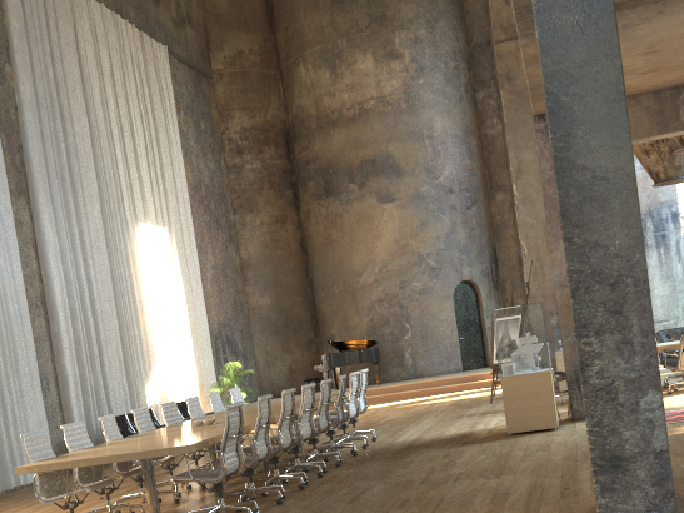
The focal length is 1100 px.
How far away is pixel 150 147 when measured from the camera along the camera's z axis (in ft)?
77.0

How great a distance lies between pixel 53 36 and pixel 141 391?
6.48 m

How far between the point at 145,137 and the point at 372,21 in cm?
792

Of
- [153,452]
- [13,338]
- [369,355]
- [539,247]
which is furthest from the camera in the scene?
[369,355]

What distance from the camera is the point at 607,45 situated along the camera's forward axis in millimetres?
6697

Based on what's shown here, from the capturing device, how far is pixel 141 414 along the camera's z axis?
39.9ft

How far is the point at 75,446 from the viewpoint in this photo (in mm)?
10332

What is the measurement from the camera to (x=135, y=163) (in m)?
22.6

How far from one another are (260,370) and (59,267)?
38.2 feet

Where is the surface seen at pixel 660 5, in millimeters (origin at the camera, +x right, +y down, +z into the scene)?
(2725, -2105, 10233)

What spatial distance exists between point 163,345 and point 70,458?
1304 cm

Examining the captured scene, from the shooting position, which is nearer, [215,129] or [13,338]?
[13,338]

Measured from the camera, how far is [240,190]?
96.9 ft

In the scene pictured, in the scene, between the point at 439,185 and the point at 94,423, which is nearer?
the point at 94,423

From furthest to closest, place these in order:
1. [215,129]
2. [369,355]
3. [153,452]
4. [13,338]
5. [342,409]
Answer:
[215,129], [369,355], [13,338], [342,409], [153,452]

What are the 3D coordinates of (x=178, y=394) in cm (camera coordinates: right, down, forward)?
(-335, 279, 2223)

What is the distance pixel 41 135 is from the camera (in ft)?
60.9

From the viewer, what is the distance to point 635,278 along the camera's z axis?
6.59 meters

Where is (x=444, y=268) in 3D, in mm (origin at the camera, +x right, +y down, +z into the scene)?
(2565, 336, 28320)

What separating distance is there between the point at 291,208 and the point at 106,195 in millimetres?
10224

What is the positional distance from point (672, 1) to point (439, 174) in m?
18.4

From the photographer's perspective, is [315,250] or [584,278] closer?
[584,278]

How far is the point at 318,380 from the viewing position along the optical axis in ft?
90.0
